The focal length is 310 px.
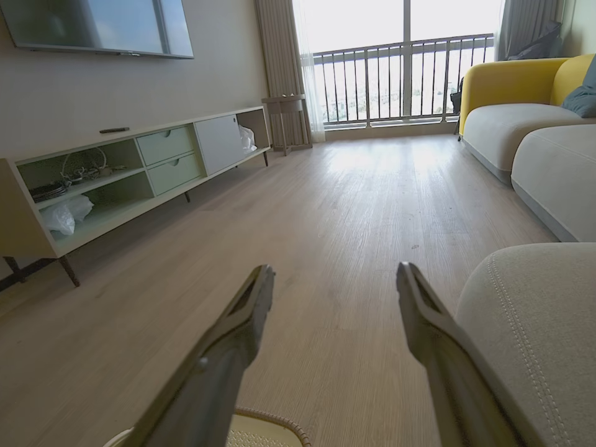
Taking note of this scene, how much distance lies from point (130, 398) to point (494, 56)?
148.40 inches

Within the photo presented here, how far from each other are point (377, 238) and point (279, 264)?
1.360ft

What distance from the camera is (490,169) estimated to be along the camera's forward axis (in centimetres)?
172.2

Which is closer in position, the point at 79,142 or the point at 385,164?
the point at 79,142

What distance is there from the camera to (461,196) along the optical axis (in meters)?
1.532

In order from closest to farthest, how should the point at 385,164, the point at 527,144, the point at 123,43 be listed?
1. the point at 527,144
2. the point at 123,43
3. the point at 385,164

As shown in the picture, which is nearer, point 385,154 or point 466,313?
point 466,313

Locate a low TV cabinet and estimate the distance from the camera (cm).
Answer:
(102, 180), 138.2 cm

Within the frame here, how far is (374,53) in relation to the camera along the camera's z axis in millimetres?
3294

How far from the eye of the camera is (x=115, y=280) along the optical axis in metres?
1.299

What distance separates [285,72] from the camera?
3.344 metres

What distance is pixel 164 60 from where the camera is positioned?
2.108m

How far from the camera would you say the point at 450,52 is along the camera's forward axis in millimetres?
3068

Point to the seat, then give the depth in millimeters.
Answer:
(550, 335), 281 millimeters

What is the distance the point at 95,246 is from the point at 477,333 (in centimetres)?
177.2

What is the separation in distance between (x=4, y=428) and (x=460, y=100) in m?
3.465

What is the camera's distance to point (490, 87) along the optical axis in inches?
89.01

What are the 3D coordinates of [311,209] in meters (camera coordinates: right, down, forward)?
(0.078, -0.073, 1.677)

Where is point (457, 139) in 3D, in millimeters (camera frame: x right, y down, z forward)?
(1504, -786, 2758)
